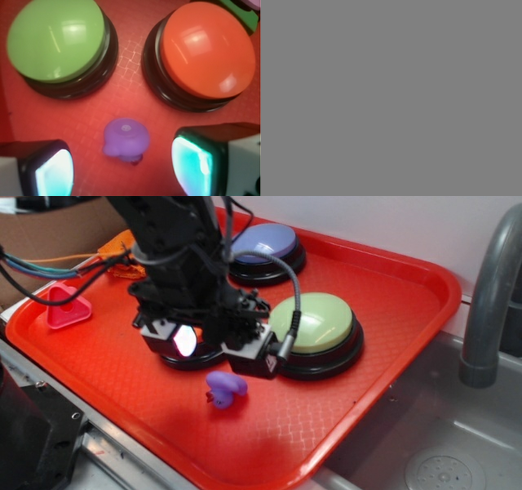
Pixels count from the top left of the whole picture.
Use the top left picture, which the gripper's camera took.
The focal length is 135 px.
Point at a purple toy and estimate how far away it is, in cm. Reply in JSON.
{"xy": [126, 140], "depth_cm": 8.2}
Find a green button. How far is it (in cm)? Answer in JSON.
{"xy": [57, 41], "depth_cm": 8.4}
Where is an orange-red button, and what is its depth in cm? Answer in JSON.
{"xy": [208, 49], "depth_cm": 8.2}
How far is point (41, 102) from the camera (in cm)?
11.2
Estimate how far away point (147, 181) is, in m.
0.103
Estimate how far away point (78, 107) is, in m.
0.111
